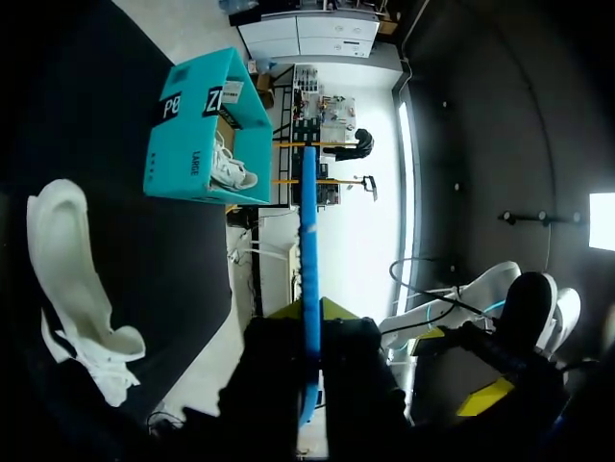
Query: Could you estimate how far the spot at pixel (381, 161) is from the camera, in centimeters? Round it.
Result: approximately 313 centimeters
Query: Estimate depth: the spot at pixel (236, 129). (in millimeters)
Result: approximately 645 millimeters
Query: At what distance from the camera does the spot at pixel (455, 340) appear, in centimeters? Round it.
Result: approximately 15 centimeters
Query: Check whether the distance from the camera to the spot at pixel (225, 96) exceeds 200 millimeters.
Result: yes
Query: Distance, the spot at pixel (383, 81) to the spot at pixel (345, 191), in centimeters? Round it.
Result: approximately 230 centimeters
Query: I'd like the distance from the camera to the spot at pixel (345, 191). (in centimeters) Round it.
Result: approximately 314 centimeters
